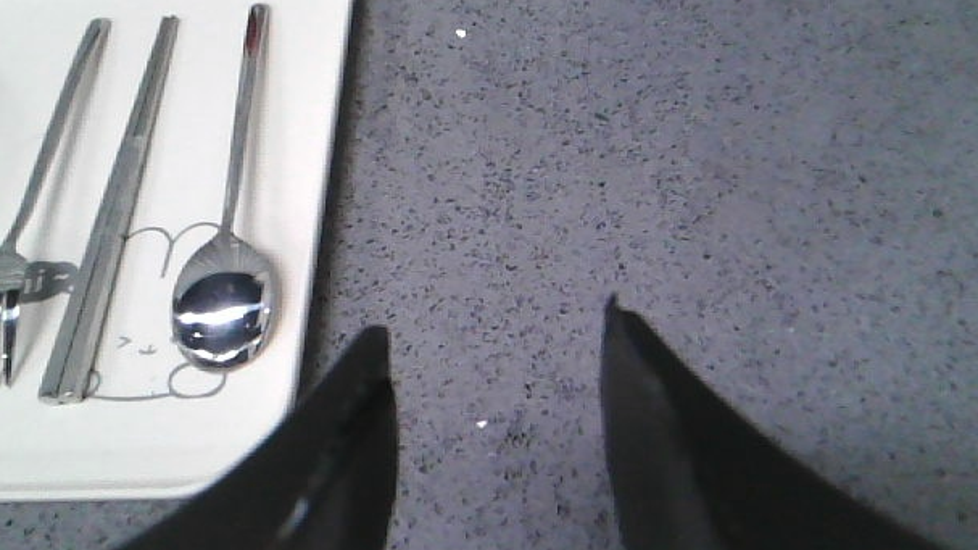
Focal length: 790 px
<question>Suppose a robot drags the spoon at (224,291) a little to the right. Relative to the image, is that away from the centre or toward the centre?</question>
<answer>Toward the centre.</answer>
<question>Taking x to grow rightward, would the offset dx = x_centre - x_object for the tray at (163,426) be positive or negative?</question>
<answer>Positive.</answer>
